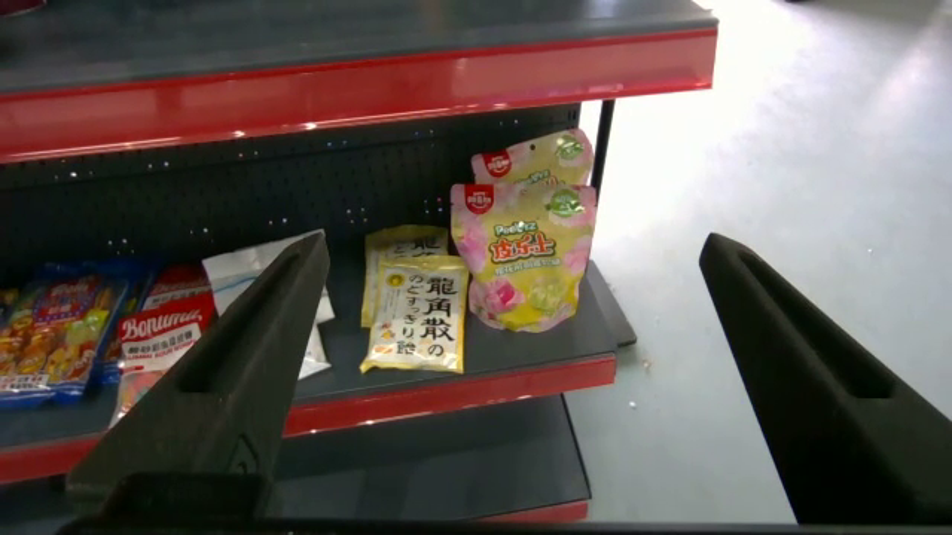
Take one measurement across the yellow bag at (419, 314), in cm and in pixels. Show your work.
Real size ≈ 12.0 cm
Endpoints: (376, 312), (464, 317)
Size in pixels = sqrt((464 - 376)^2 + (317 - 312)^2) = 88 px
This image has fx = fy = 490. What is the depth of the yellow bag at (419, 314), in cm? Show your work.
Distance = focal length * real size / size in pixels = 490 * 12.0 / 88 = 66.8 cm
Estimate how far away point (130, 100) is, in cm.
29.7
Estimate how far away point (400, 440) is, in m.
0.999
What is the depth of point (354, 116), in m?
0.318
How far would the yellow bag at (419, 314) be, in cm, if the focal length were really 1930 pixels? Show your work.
Distance = focal length * real size / size in pixels = 1930 * 12.0 / 88 = 263.2 cm
